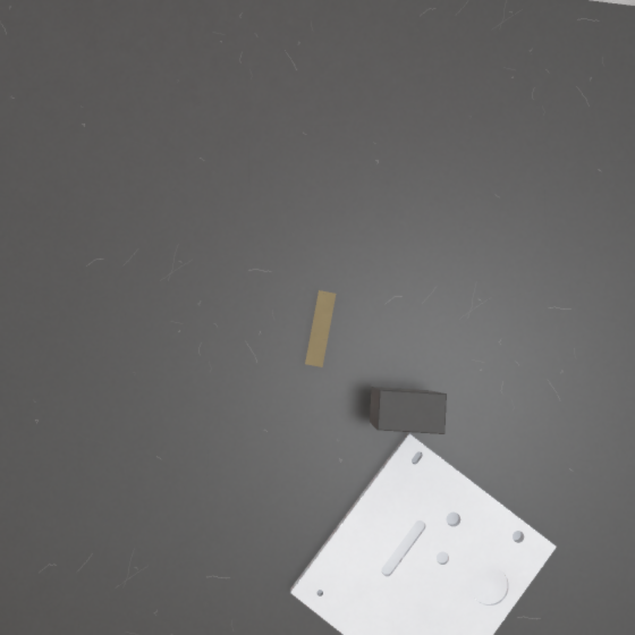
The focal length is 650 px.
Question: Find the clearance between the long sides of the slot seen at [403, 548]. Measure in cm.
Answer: 0.9

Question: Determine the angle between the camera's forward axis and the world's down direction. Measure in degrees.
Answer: 4

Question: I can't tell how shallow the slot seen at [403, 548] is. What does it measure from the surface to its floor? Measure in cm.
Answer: 0.5

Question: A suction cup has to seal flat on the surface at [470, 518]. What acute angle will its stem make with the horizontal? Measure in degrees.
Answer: 90

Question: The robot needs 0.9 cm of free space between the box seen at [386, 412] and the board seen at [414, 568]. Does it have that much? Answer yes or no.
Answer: No

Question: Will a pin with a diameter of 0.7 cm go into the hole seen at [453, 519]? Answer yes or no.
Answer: Yes

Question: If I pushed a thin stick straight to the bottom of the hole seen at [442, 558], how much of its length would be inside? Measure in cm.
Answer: 0.5

